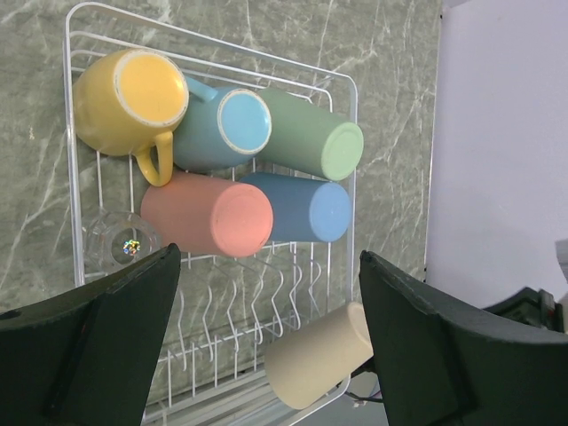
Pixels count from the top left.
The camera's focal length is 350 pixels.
fingertip proximity the green cup seen at x=315, y=142 or the yellow mug seen at x=124, y=99:
The yellow mug
the light-blue mug seen at x=226, y=129 distance from lens:
29.5 cm
the light-blue mug seen at x=226, y=129 sideways distance from gripper:
Left by 4.4 cm
measured fingertip distance to the beige cup seen at x=319, y=364:
26.2 cm
end effector approach offset of the salmon cup seen at x=209, y=216:
8.8 cm
